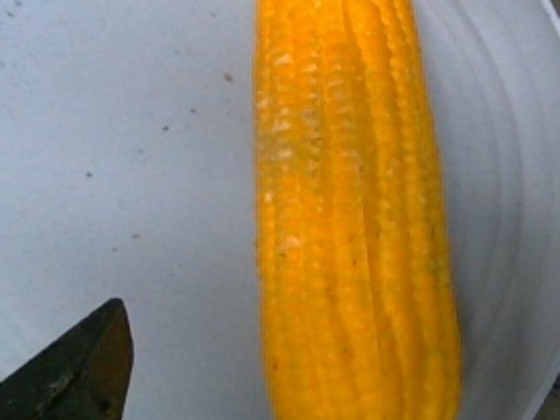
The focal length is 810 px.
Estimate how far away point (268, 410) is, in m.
0.219
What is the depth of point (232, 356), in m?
0.221
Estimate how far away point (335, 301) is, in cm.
18.6
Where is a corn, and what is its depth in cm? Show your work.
Location: (352, 240)
Endpoints: (255, 179), (439, 161)
Size in the image = √((439 - 255)² + (179 - 161)²) = 185 px
Real size ≈ 4.7 cm
Depth = focal length · real size / size in the image = 810 · 4.7 / 185 = 20.6 cm
